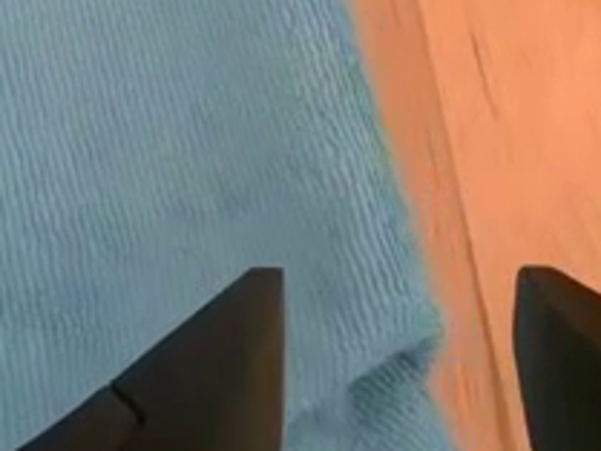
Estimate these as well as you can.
[request] the depth at the surface at (102, 159), in metres? Leave out the unit.
[reply] 0.22
[request] I'd like the distance from the camera to the surface at (18, 389). I need it in metres. Leave out the unit.
[reply] 0.20
[request] Tell me which of the surface at (326, 400) and the surface at (593, 409) sits nearer to the lens.
[reply] surface at (593, 409)
[request] For this image, is the camera closer to the surface at (409, 343) or not, when compared with the surface at (265, 340)?
[reply] No
[request] I'm wondering how far the surface at (283, 76) is from the surface at (18, 389). I need it in metres. Leave out the unit.
[reply] 0.09
[request] So is the surface at (283, 76) further from the camera than 0.16m, would you say?
[reply] Yes
